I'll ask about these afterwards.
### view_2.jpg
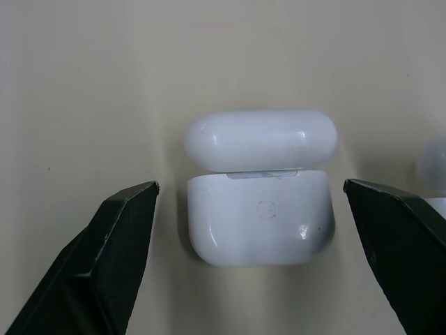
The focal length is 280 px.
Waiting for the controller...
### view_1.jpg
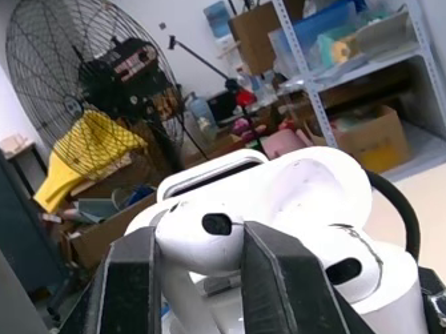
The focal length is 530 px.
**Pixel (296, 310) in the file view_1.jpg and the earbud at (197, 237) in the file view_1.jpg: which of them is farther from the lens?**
the earbud at (197, 237) in the file view_1.jpg

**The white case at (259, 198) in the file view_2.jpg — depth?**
0.095 meters

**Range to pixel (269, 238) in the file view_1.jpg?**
0.088 meters

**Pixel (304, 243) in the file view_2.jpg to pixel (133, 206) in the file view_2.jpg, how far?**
0.056 meters

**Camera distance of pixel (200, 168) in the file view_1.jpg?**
0.156 meters

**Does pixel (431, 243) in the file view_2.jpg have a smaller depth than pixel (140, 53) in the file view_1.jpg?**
yep

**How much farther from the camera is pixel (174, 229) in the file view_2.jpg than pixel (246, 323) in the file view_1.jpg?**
0.026 meters

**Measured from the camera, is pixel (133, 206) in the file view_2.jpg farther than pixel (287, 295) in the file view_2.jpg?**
nope

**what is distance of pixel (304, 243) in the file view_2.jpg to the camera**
0.091 meters

